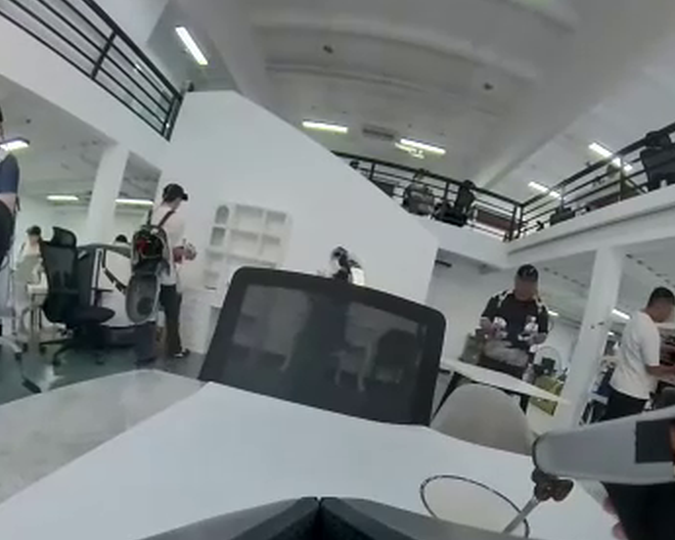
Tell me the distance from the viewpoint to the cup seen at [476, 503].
Around 0.27 meters
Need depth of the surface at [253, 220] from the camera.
Around 3.63 meters
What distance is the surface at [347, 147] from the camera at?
Around 5.89 meters
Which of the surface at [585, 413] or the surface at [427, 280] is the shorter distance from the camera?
The surface at [585, 413]
